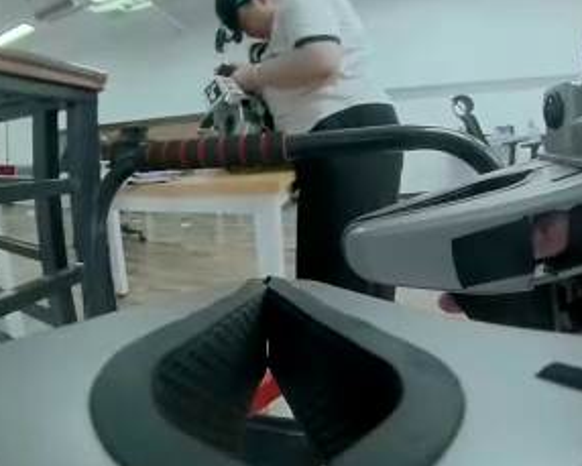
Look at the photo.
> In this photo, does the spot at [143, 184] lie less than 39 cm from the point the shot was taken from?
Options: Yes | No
No
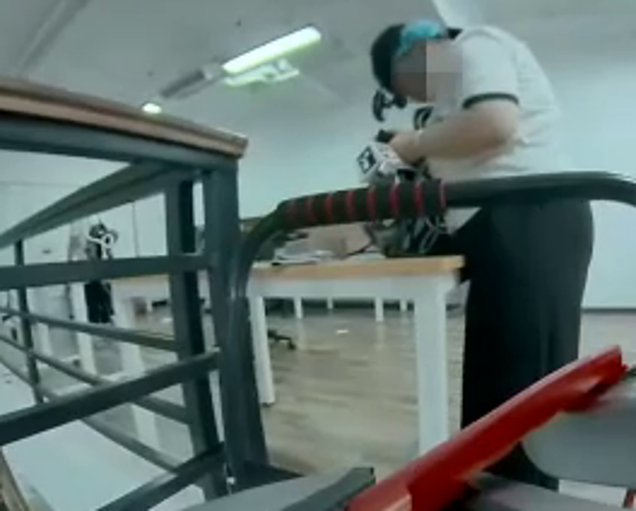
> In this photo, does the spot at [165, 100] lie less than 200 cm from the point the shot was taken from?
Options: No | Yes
No
